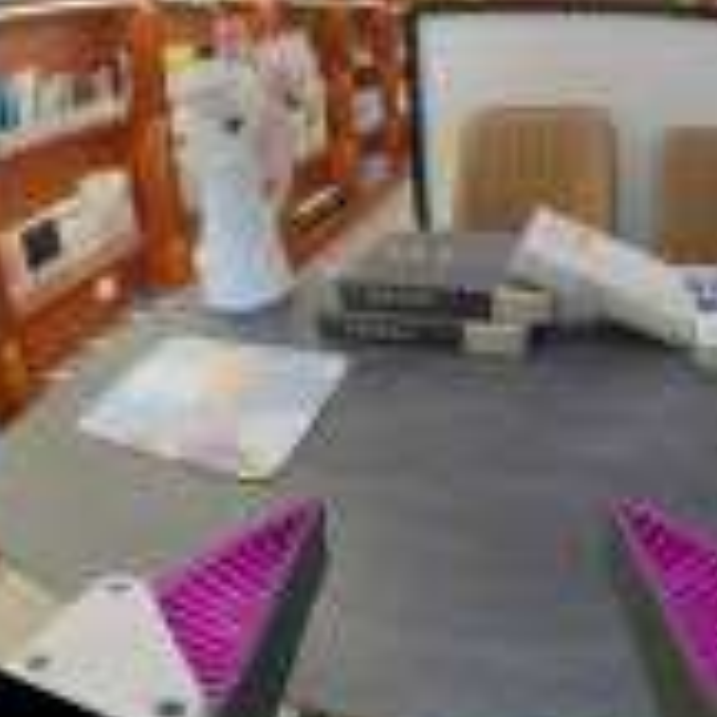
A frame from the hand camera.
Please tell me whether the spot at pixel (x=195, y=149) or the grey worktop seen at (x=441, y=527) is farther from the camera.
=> spot at pixel (x=195, y=149)
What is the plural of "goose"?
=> The plural of "goose" is "geese".
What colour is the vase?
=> The vase is white.
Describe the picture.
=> An open gripper is held over a table with books, a flat mat and a vase of flowers, with chairs and bookshelves behind.
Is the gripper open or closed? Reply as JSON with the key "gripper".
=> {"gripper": "open"}
